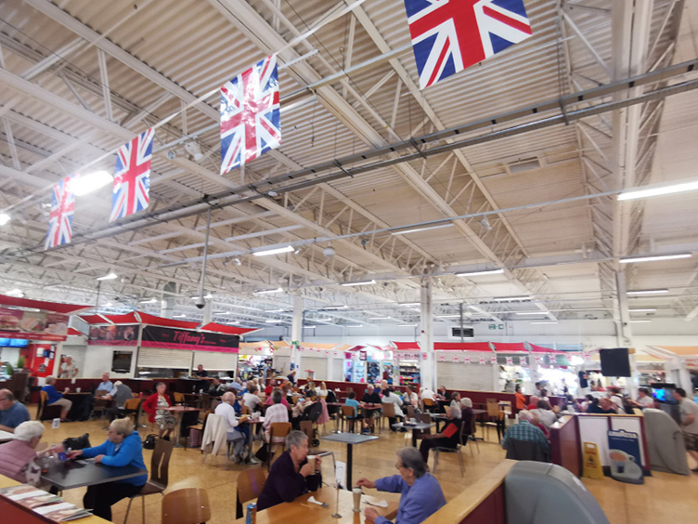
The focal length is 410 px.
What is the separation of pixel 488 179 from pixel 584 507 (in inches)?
275

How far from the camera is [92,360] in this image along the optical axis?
41.5ft

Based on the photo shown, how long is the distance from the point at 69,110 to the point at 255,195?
3088 millimetres

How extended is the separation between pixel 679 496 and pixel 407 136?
682 centimetres

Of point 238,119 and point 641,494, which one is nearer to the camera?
point 238,119

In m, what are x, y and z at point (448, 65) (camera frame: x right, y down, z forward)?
(0.63, -1.28, 2.80)

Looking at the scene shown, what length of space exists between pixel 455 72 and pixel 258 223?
9381 mm

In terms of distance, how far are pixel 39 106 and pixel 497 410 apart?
40.7 feet

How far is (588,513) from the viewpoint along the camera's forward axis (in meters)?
2.73

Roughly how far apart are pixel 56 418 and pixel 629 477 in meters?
12.0

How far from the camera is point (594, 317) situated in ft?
87.1

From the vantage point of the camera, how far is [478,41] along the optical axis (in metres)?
2.69

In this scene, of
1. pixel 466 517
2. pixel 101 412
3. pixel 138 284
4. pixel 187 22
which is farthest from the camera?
pixel 138 284

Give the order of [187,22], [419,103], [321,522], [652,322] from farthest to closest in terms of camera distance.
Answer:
[652,322]
[419,103]
[187,22]
[321,522]

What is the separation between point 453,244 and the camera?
42.6 ft

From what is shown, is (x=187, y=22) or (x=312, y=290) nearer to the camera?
(x=187, y=22)

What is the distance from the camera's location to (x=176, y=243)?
13735mm

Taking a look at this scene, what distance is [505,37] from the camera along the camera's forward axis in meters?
2.59

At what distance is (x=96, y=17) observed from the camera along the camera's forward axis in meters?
4.56

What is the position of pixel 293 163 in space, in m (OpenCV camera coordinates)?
(-1.10, -1.87, 7.85)

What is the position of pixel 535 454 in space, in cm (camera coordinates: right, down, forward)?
(260, 274, 607)

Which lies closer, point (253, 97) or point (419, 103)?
point (253, 97)

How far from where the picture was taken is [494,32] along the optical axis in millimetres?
2636
